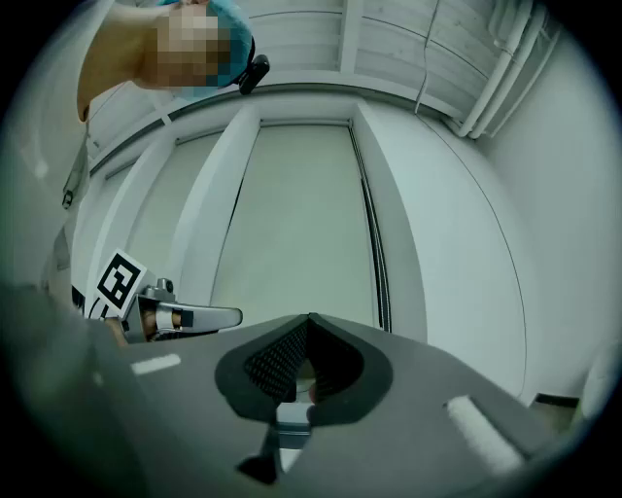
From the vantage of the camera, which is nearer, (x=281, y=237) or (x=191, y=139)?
(x=281, y=237)

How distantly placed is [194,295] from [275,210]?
506 millimetres

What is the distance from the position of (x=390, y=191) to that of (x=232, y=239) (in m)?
0.742

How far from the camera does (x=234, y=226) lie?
26.37 inches

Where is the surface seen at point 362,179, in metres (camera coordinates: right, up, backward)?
(0.297, 0.390, -0.801)

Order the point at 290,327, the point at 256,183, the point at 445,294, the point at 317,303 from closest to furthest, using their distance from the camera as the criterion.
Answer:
the point at 290,327
the point at 445,294
the point at 317,303
the point at 256,183

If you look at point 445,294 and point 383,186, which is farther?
point 383,186

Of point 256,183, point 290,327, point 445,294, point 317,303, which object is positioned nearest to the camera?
point 290,327

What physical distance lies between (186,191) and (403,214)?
47.49 inches

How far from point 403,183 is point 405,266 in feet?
1.079

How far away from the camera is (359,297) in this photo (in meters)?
0.587

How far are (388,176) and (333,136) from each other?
65.8 cm

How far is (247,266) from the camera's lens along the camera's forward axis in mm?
606

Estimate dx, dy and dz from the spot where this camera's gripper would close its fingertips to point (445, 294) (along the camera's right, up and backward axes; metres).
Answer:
(0.424, -0.100, -0.250)

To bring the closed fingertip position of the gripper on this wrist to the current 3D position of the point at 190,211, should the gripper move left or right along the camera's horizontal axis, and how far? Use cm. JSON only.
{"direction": "left", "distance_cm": 44.3}

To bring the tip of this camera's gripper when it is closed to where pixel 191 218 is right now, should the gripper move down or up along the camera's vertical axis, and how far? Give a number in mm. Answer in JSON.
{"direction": "up", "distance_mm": 149}

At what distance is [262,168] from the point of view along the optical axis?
804 millimetres

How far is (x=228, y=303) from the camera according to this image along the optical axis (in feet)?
1.792

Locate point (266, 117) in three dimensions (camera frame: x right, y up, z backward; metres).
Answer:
(-0.365, 1.021, -0.922)

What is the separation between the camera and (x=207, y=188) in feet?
1.581

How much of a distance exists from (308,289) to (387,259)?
14.66 inches

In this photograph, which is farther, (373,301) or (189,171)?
(189,171)

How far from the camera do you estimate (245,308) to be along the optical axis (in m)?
0.546

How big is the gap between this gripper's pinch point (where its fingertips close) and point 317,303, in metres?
0.499

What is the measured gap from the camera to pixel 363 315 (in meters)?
0.562

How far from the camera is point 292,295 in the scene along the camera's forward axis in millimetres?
577

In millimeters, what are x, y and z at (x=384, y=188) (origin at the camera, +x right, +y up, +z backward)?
(329, 263, -612)
